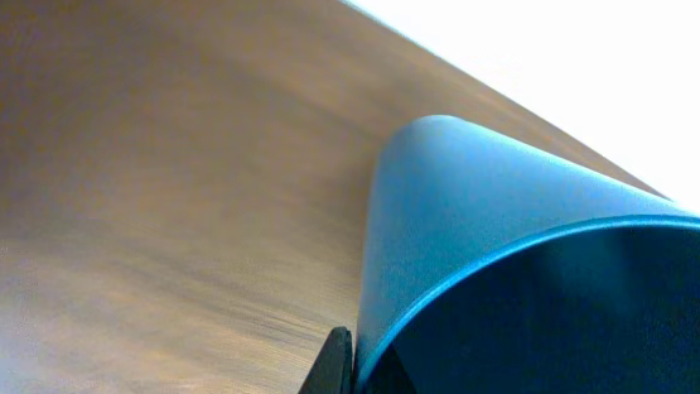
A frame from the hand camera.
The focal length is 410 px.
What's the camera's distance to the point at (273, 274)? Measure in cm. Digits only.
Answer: 46.0
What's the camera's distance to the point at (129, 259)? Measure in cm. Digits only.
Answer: 42.1
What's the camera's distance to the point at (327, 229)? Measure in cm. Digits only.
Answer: 48.4
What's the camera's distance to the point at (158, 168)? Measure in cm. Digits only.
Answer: 44.0
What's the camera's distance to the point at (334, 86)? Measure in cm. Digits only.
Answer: 50.9
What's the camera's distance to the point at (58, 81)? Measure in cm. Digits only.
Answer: 42.4
